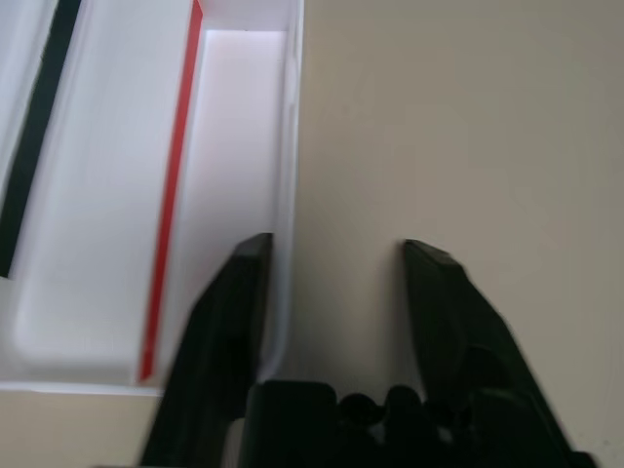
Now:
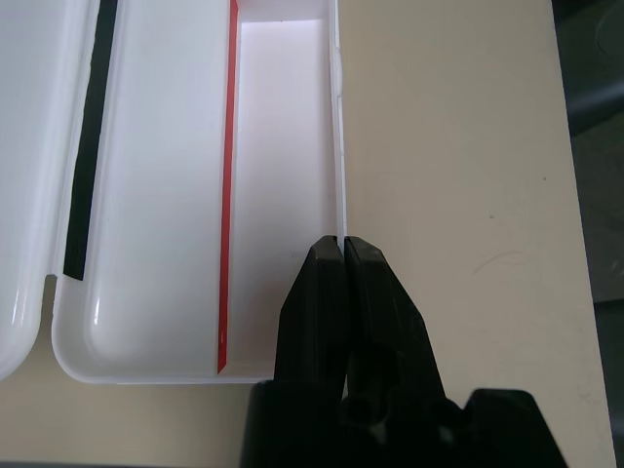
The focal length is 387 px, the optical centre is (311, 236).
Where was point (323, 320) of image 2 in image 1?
on the gripper
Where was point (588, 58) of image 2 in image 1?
out of view
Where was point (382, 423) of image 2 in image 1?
on the gripper
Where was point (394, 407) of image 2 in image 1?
on the gripper
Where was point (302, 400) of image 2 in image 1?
on the gripper
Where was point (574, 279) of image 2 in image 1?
out of view
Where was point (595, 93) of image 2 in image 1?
out of view
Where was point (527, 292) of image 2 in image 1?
out of view
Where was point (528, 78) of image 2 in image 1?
out of view
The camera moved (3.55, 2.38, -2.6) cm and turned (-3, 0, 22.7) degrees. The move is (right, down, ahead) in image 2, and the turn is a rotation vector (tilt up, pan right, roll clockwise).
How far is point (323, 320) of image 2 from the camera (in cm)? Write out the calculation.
In image 1: it moves with the camera, so can't triangulate
Estimated depth ~ 8.0 cm
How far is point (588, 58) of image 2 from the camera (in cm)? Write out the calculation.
In image 1: out of view, so can't triangulate
Estimated depth ~ 29.5 cm
